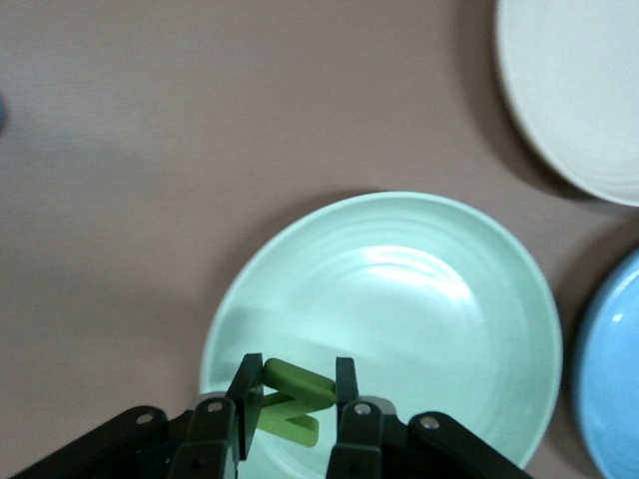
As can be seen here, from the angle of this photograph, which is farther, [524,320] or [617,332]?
[617,332]

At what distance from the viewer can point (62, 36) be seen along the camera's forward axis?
18.6 centimetres

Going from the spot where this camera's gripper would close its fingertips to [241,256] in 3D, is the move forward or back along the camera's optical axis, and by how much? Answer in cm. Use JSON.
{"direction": "forward", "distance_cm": 4.6}

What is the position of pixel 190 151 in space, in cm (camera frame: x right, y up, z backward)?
(-6.9, 4.8, -20.1)

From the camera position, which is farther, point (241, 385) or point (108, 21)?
point (108, 21)

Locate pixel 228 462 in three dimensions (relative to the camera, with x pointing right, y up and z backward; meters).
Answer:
(-0.022, -0.051, -0.090)

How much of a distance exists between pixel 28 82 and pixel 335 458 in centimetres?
21.6

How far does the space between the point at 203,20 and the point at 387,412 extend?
0.201 m

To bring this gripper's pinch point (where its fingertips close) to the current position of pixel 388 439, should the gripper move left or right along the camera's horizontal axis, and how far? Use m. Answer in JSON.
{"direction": "right", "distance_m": 0.029}

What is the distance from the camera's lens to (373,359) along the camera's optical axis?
0.225m

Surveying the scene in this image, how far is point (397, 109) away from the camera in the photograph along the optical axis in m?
0.217

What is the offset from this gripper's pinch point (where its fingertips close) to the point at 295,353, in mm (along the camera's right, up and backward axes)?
(-5, 1, -50)

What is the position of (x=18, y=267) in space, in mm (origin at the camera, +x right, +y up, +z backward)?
(-153, -12, -193)

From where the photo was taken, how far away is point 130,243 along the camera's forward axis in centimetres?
20.0

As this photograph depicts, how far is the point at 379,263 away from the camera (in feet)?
0.719

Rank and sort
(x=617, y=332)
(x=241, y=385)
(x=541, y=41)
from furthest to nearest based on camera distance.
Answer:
1. (x=617, y=332)
2. (x=541, y=41)
3. (x=241, y=385)

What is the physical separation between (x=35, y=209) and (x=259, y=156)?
4.50 inches

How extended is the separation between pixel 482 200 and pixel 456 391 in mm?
118

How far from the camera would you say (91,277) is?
19.9 cm

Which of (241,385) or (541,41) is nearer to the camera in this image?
(241,385)

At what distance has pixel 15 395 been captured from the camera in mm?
198

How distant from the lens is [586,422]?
0.790 feet

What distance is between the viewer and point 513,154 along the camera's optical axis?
232 mm

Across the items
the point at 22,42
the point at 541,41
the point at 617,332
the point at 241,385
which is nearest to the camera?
the point at 241,385

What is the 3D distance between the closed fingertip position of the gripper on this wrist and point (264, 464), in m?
0.072

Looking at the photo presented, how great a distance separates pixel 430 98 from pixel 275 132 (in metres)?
0.091

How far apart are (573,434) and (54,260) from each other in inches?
13.21
